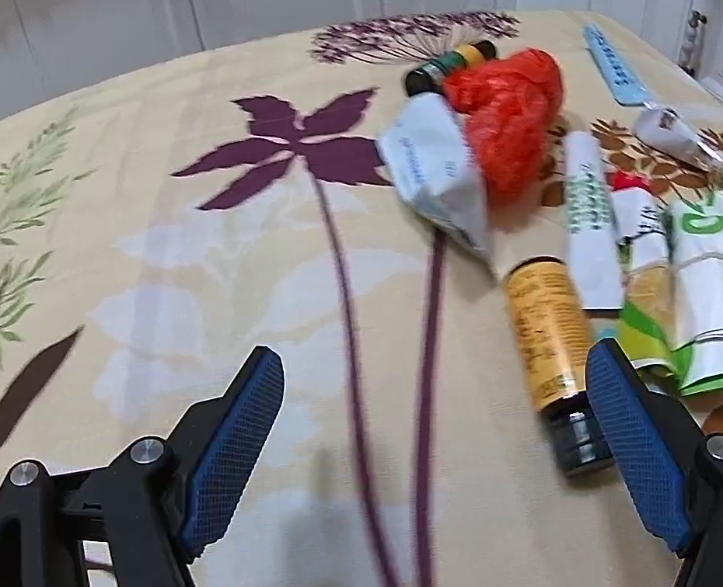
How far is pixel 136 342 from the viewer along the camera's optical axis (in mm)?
181

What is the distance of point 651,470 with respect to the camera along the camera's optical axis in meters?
0.071

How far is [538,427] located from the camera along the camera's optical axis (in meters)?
0.139

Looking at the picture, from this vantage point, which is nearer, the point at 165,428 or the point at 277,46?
the point at 165,428

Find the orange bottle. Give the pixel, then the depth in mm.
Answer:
(548, 338), 136 mm

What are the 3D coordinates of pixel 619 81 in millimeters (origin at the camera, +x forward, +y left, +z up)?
(243, -158, 130)

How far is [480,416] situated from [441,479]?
0.024m

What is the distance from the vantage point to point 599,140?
7.83 inches

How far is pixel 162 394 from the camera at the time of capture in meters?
0.165

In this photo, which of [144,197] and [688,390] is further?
[144,197]

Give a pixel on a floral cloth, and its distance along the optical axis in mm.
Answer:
(117,252), 217 mm

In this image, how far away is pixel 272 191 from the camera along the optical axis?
0.228m

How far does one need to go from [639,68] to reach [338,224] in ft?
0.798

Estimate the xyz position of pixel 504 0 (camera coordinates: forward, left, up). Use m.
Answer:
(1.003, -0.345, 0.741)

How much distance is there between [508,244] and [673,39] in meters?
0.674

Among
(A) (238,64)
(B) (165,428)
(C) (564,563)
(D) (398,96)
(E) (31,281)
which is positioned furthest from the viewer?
(A) (238,64)

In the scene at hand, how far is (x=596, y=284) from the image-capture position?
158mm

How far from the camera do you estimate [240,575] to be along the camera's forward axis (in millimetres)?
123

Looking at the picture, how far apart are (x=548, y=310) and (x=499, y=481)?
5.5 centimetres
